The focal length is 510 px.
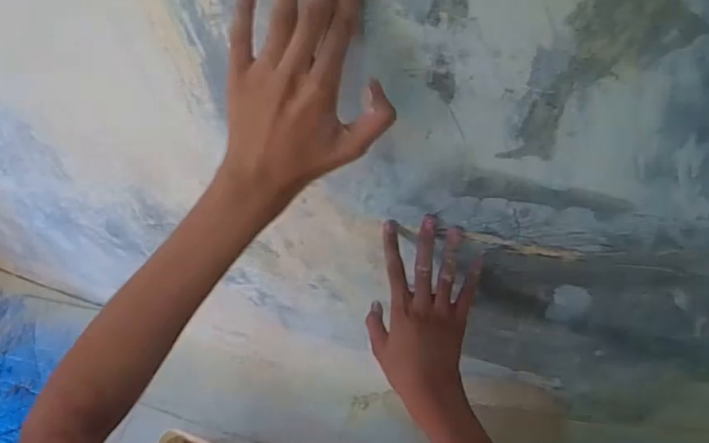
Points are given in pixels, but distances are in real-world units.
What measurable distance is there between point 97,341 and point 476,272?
0.34 m

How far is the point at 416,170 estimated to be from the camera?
42.6 cm

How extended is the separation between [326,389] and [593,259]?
0.54 metres

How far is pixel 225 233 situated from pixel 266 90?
10.0 centimetres

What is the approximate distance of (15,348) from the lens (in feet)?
3.21

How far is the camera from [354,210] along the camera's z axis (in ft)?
1.62

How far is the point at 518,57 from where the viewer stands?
315mm

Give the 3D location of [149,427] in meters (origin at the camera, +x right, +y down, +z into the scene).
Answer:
(-0.361, 0.388, 0.824)

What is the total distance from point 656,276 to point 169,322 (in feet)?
1.41

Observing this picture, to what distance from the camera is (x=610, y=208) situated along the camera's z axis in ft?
1.26

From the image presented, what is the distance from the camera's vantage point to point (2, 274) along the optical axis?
1.16 metres

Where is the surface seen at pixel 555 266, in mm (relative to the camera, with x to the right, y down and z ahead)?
(196, 43, 459)

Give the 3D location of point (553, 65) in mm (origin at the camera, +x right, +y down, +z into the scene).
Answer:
(138, -101, 310)

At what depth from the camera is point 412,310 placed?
47.8 cm

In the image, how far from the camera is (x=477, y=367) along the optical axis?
2.124 ft

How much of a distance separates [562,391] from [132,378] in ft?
1.86

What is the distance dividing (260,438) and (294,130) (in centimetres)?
63.2

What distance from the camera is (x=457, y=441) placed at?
1.288 ft
